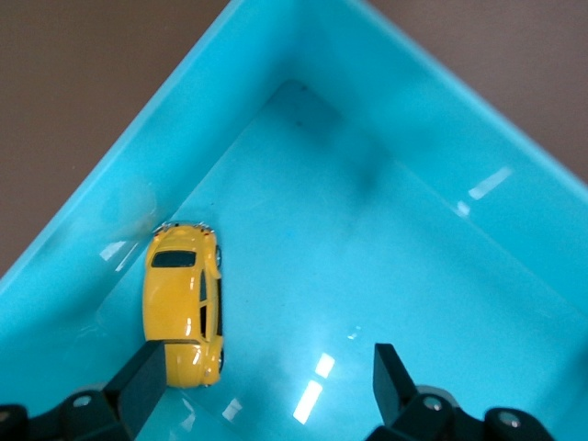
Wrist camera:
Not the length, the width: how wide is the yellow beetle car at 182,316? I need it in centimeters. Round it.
5 centimeters.
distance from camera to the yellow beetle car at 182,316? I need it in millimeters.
221 millimeters.
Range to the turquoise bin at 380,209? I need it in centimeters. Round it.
25 centimeters.
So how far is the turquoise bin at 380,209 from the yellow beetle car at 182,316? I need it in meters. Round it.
0.15 meters.
